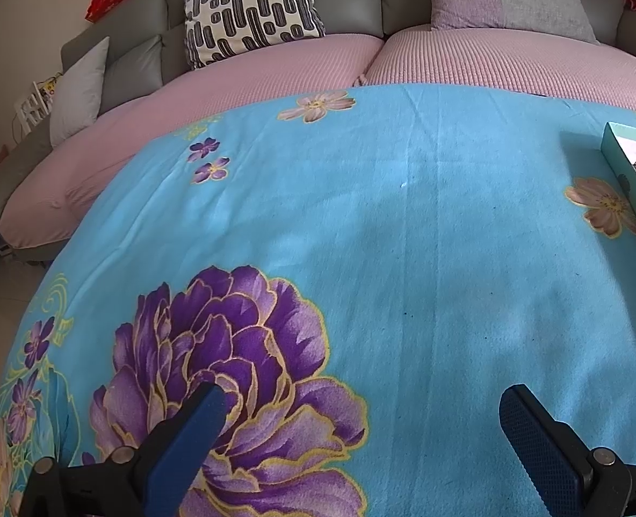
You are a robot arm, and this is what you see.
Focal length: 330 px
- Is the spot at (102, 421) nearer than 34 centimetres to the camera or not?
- yes
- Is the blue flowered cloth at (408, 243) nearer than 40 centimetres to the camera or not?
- yes
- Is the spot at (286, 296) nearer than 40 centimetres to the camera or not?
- yes
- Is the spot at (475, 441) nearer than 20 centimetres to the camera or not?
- yes
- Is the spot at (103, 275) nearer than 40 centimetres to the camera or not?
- yes
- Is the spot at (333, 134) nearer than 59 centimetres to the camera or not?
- yes
